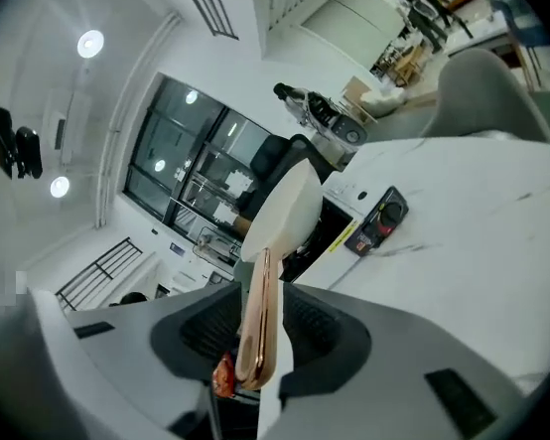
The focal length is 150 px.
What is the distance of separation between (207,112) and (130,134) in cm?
205.2

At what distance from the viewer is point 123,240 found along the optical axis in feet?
10.299

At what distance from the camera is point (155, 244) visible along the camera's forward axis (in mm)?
3406

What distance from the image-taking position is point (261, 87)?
2125mm

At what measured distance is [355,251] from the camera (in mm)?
262

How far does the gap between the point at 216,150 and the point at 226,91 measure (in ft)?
3.917

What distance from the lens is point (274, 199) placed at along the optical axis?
457mm

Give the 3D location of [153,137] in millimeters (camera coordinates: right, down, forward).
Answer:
(-2942, -1987, 2660)

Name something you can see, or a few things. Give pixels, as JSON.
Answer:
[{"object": "handle", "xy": [262, 312]}]

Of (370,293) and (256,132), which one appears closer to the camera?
(370,293)

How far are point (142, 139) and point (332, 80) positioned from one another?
4498 millimetres

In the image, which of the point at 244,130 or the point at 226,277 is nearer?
the point at 244,130

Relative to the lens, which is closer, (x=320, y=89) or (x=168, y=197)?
(x=320, y=89)

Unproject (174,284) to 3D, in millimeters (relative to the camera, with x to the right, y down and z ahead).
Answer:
(-2903, 1950, 3690)

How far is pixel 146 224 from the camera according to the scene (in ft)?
10.391

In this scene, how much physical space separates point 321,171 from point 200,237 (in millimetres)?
3186

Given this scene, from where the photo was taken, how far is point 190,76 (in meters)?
1.938

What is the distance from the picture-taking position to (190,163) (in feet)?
9.380
